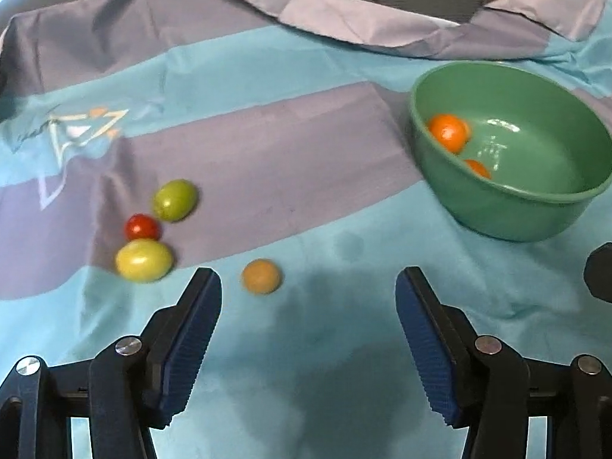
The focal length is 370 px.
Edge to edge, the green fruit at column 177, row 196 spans 0.042 m.
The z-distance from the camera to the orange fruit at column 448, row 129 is 0.331 m.
